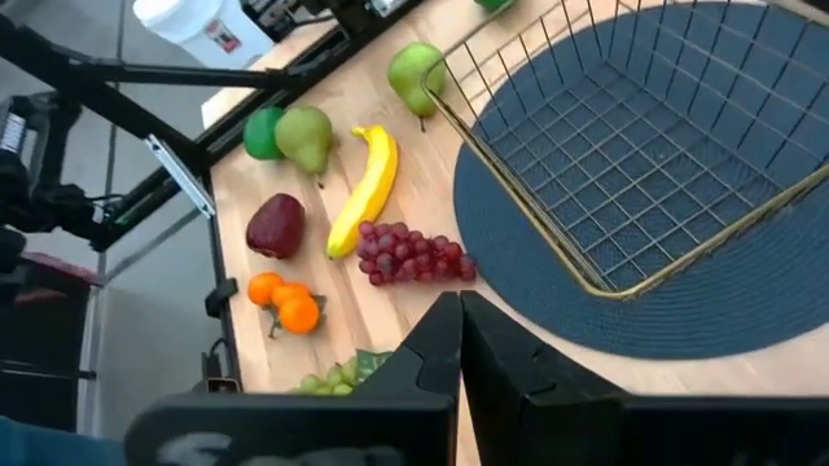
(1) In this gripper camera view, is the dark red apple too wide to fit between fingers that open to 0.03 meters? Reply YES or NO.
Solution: YES.
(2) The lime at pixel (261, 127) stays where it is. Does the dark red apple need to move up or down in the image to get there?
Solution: Up.
